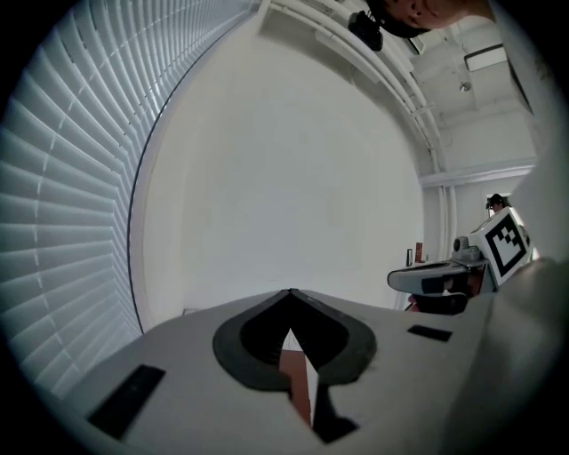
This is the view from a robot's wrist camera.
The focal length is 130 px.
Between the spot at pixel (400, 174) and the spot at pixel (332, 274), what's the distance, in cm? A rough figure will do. Roughly 134 cm
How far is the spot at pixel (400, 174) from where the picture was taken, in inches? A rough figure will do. Roughly 45 in
